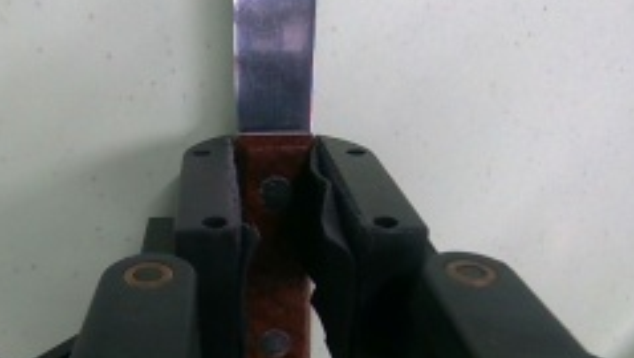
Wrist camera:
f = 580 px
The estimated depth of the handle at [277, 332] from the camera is 98 mm.
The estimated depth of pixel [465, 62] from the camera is 131 mm.
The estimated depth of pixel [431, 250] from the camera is 79 mm.
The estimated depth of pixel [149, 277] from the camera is 66 mm.
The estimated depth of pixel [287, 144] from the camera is 97 mm.
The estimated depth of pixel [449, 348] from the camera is 64 mm.
